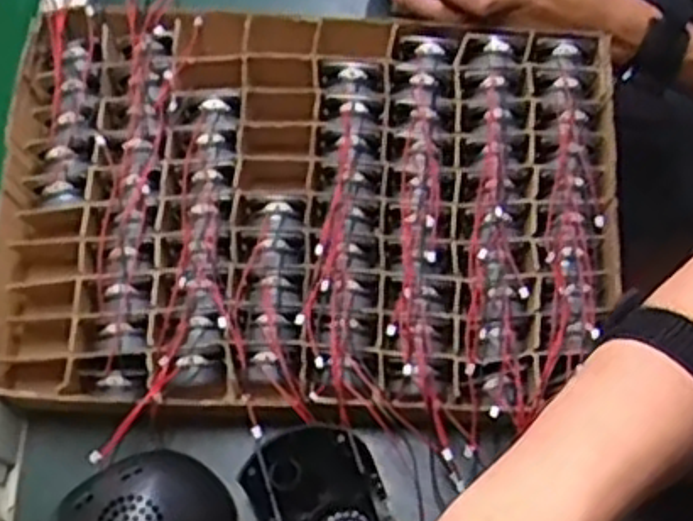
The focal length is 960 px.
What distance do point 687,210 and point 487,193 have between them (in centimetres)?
25.3

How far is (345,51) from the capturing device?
0.79m

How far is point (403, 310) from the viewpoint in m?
0.69

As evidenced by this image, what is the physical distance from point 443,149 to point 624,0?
198 millimetres

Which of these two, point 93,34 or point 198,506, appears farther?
point 93,34

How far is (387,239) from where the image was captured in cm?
71.4

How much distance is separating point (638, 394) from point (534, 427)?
40mm

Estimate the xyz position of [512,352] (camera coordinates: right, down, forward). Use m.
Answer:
(0.118, 0.065, 0.672)

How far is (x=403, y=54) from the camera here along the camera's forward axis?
776mm

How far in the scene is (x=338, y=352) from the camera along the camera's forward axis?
67.5 centimetres

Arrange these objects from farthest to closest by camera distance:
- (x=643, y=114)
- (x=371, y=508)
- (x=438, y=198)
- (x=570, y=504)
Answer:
1. (x=643, y=114)
2. (x=438, y=198)
3. (x=371, y=508)
4. (x=570, y=504)

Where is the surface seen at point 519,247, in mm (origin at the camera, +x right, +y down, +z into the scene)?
(128, -9, 705)

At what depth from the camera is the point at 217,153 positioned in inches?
29.28

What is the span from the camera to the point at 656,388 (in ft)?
1.15

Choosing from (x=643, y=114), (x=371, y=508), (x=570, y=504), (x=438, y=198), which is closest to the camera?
(x=570, y=504)

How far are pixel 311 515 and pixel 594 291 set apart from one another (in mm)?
259

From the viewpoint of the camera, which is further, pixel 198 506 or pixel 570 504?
pixel 198 506

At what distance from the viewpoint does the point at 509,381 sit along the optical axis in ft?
2.18

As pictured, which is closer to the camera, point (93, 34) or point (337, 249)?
point (337, 249)

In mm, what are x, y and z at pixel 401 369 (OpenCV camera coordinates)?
(39, 78, 675)

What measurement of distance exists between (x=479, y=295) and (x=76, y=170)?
1.032ft

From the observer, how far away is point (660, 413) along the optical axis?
0.34 meters

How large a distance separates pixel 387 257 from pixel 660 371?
1.202 feet
